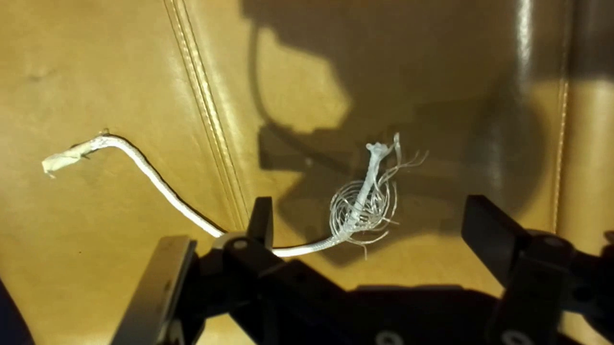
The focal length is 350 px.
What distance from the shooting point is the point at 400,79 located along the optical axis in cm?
21.1

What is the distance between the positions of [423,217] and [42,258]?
0.30m

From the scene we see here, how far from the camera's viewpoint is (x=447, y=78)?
8.13 inches

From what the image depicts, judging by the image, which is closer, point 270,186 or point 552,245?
point 552,245

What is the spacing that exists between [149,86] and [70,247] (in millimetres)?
151

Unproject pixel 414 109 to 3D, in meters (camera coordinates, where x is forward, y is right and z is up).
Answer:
(0.215, 0.066, 0.039)

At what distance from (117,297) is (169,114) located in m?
0.17

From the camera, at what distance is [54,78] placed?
0.787ft

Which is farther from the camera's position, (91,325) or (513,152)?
(91,325)

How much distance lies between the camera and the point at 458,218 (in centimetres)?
23.2

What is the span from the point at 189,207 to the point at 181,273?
0.17m

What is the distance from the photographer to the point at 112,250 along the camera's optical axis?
0.28 m

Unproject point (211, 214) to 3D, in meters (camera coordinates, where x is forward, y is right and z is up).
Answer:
(0.260, -0.070, -0.031)

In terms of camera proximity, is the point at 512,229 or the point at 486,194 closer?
the point at 512,229

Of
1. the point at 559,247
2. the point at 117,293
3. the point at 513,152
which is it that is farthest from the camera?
the point at 117,293

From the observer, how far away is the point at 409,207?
9.21 inches

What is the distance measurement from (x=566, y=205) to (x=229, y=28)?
23.7 centimetres

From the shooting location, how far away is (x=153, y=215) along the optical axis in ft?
0.87

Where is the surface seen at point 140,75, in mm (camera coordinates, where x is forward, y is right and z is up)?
(234, -110, 65)

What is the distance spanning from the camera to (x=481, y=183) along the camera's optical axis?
22.2 centimetres

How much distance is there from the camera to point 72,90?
0.24 meters

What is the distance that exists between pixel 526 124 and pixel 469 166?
0.129 feet

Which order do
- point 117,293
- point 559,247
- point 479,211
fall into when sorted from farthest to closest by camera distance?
point 117,293, point 479,211, point 559,247
